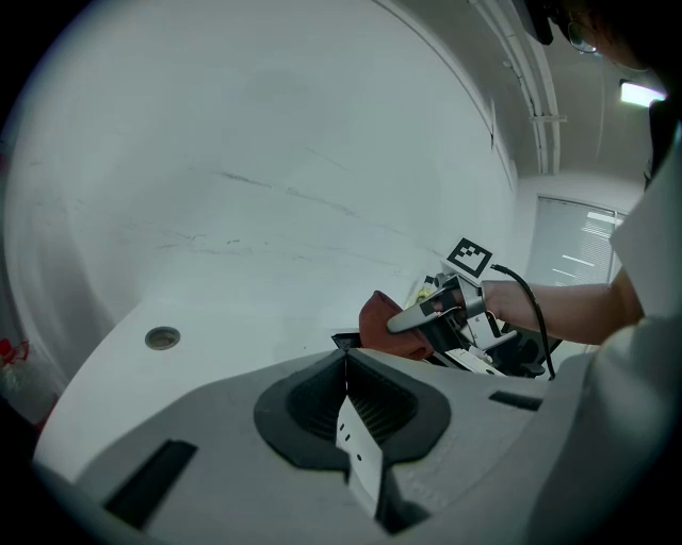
How far is the cloth located at (383, 318) away from the spot at pixel (460, 330) (cm)? Just the number.
12.2
Check if the cloth located at (383, 318) is closer to camera than the spot at pixel (367, 224). Reply YES or NO.
YES
Need the closer of the spot at pixel (273, 183) and the spot at pixel (432, 317) to the camera.
spot at pixel (432, 317)
Say how much deeper the spot at pixel (438, 237) sits than the spot at pixel (287, 238). Report lengths in cm. Just the number.
27.6
